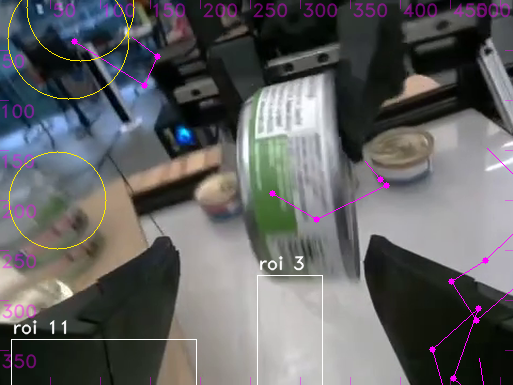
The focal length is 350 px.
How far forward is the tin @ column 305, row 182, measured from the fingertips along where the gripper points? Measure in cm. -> 1.5 centimetres
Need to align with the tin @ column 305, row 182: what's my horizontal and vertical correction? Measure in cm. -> 1.2 centimetres right / 2.0 centimetres up
